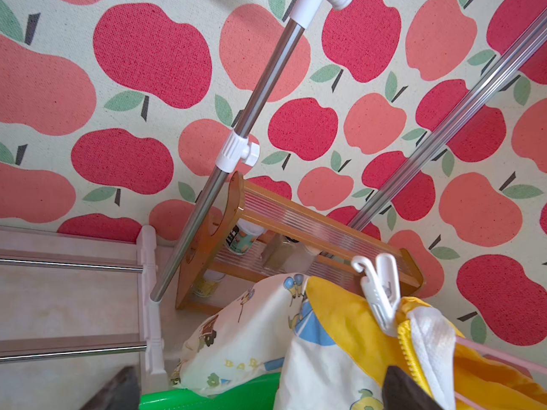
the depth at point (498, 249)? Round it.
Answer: 66 cm
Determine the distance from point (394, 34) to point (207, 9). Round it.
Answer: 37 cm
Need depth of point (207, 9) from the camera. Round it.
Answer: 45 cm
